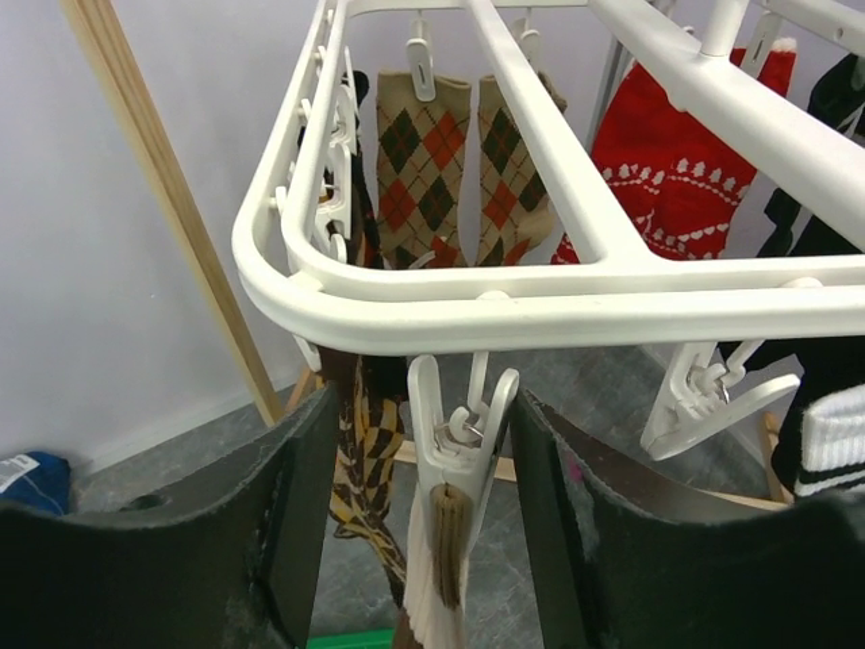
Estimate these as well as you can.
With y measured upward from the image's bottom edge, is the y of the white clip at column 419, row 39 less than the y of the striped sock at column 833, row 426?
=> no
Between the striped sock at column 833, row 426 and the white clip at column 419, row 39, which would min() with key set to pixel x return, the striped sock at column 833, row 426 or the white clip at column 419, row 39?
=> the white clip
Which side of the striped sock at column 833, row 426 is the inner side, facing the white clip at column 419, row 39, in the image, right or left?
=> left
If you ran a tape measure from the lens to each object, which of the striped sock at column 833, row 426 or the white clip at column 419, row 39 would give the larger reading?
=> the white clip
